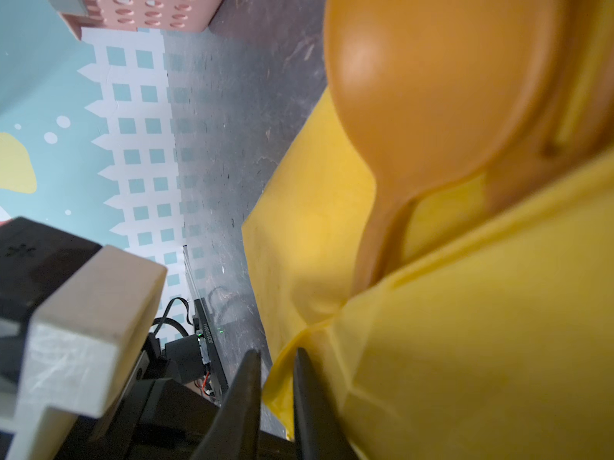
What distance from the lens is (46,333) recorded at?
0.167 feet

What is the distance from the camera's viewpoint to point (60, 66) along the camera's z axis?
0.411 meters

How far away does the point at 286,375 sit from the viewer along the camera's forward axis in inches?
3.99

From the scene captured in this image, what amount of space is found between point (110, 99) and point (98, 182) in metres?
0.163

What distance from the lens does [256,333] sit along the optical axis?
0.183 m

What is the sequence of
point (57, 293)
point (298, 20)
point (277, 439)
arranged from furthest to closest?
point (277, 439)
point (298, 20)
point (57, 293)

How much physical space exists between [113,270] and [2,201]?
2.084 ft

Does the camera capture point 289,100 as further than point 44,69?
No

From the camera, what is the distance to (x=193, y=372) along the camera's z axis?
358 mm

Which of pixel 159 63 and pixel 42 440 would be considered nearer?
pixel 42 440

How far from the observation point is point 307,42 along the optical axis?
0.085m

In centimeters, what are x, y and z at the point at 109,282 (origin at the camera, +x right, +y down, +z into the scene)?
(-5.4, 1.3, 6.4)

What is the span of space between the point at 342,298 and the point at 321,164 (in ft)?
0.132

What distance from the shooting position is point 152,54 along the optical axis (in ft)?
1.582

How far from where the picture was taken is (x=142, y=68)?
18.92 inches

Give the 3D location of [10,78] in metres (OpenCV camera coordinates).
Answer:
(-0.518, -0.249, 0.380)

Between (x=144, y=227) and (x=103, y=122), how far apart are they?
0.740ft

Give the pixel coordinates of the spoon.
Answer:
(434, 88)
